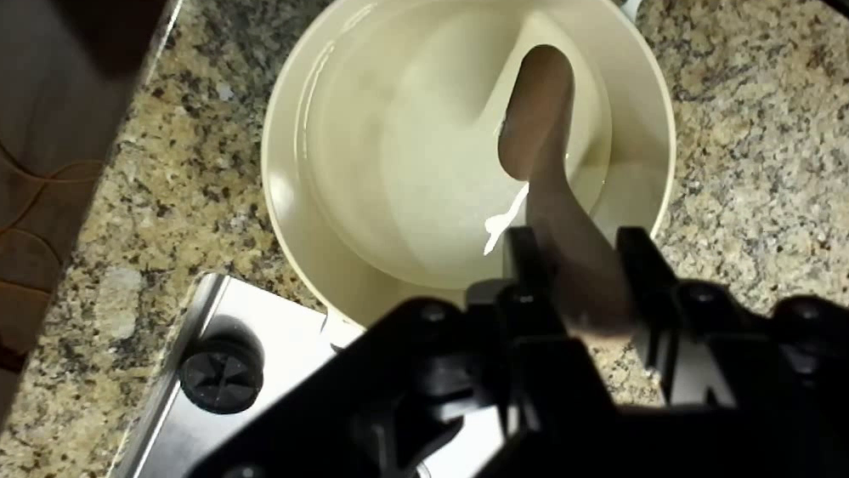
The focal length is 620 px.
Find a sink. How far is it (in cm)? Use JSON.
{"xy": [284, 332], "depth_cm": 66.7}
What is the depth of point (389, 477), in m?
0.107
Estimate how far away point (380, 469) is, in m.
0.104
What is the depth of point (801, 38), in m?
0.481
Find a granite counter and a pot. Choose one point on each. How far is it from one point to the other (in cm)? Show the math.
Granite counter: pixel (202, 187), depth: about 46.1 cm
Pot: pixel (644, 128), depth: about 40.8 cm
Offset in the image plane: about 31.4 cm
Depth offset = 46.1 - 40.8 = 5.3 cm
Straight-line distance = sqrt(offset in the image plane^2 + depth offset^2) = sqrt(31.4^2 + 5.3^2) = 31.8 cm
